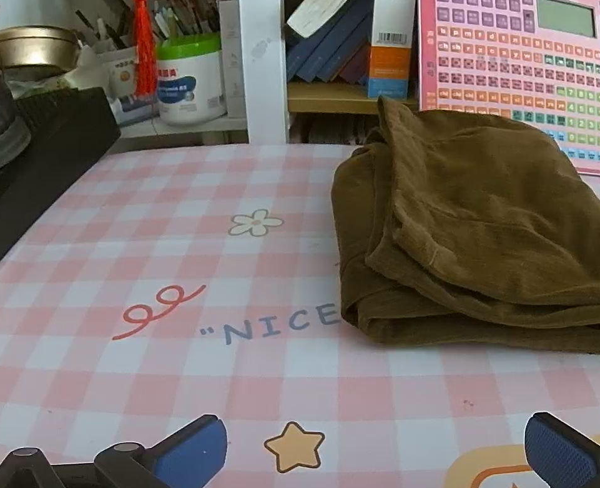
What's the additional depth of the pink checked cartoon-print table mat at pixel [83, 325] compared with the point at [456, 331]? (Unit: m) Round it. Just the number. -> 0.04
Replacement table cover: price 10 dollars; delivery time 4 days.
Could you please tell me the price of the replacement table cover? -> 10 dollars
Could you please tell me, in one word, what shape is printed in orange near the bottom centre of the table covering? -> Star
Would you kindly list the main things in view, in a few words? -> Folded brown cloth, table covering, books, white tub with green lid, red tassel, pink chart, gripper
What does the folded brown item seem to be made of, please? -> Soft fabric
